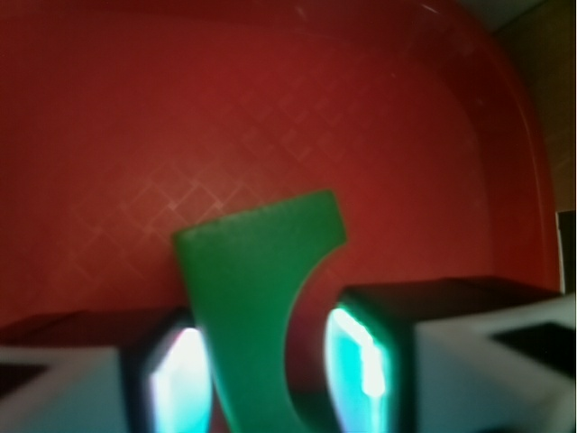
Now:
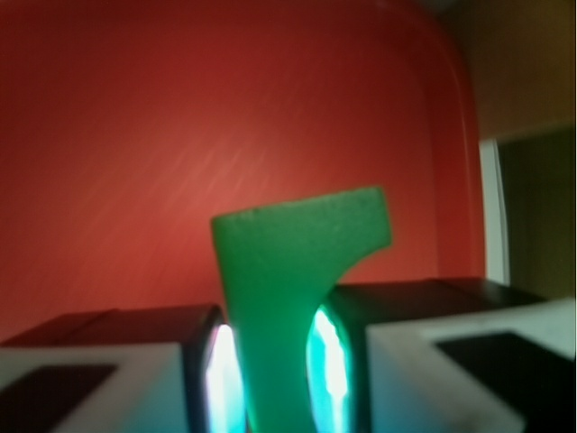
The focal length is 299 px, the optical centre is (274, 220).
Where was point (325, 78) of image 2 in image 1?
[338, 123]
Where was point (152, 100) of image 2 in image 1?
[56, 151]
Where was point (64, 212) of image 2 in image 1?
out of view
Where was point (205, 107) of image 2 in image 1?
[143, 164]
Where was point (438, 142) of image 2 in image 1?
[497, 217]
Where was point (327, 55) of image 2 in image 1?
[341, 90]
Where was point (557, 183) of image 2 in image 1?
out of view
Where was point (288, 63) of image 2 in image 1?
[281, 100]
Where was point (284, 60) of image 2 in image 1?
[276, 95]
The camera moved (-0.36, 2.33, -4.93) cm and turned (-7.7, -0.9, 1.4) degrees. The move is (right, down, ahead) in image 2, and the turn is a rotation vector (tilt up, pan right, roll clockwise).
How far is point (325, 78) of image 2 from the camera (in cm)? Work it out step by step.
Same point in image 1: (338, 123)
Lens distortion: small
Corrected for the turn = (338, 123) rotated by (7.7, 0.9, -1.4) degrees = (344, 74)
Shift in x = 344 − 325 = 19 px
Pixels from centre = 344 − 274 = 70 px
Depth = (focal length × move right − pixels from centre × move ahead) / shift = (299 × (-0.36) − 70 × (-4.93)) / 19 = (-107.64 − (-345.1)) / 19 = 237.46 / 19 = 12.5 cm
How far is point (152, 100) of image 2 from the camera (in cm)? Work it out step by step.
Same point in image 1: (56, 151)
Lens distortion: too large to triangulate
Depth ≈ 11.5 cm
